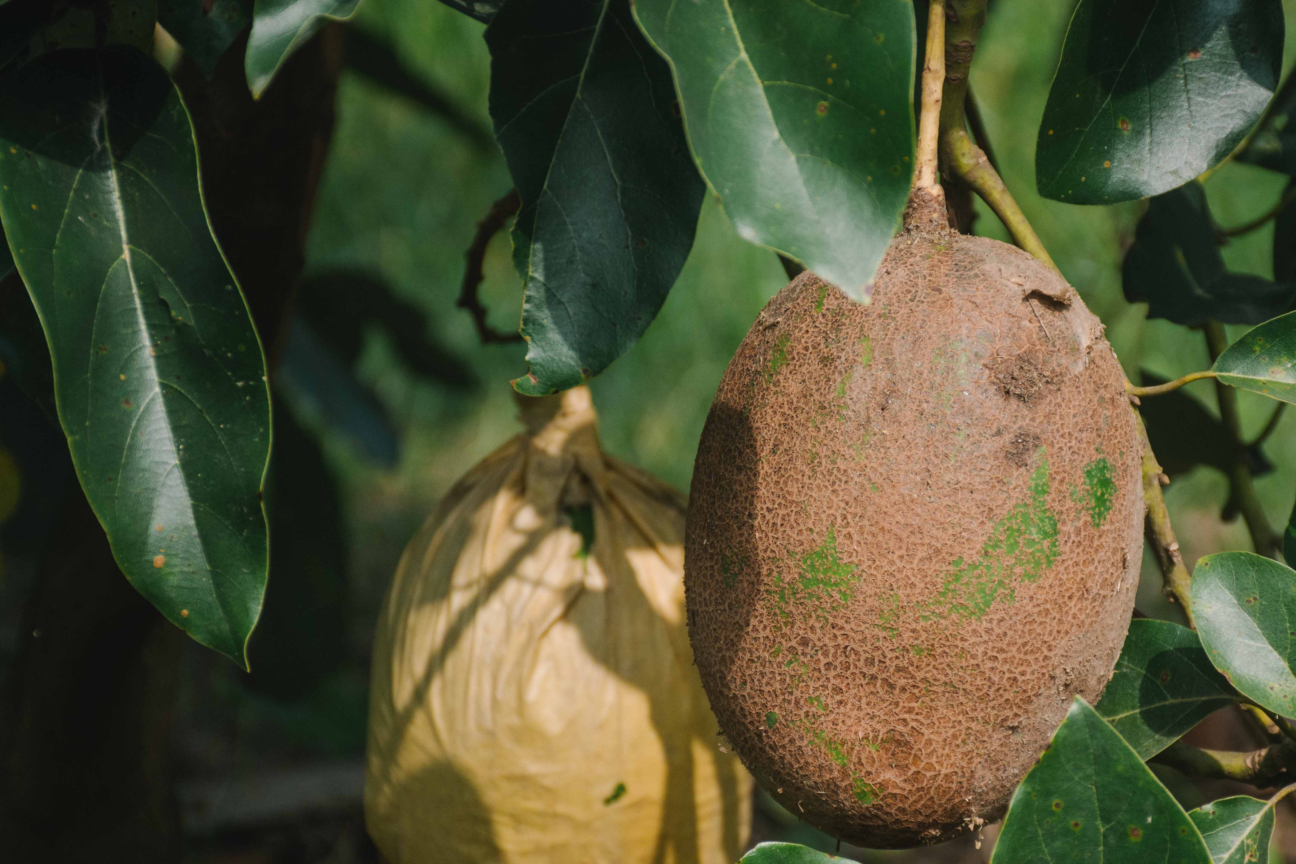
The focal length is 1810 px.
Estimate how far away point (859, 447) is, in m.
0.43
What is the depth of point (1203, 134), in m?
0.47
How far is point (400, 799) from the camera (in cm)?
60.1
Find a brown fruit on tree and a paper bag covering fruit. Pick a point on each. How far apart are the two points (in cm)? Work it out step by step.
Brown fruit on tree: at (912, 535), depth ≈ 42.2 cm
Paper bag covering fruit: at (546, 685), depth ≈ 57.9 cm
Offset in the image plane ≈ 11.7 cm
Depth offset = 57.9 - 42.2 = 15.7 cm
Distance = sqrt(offset in the image plane^2 + depth offset^2) = sqrt(11.7^2 + 15.7^2) = 19.6 cm
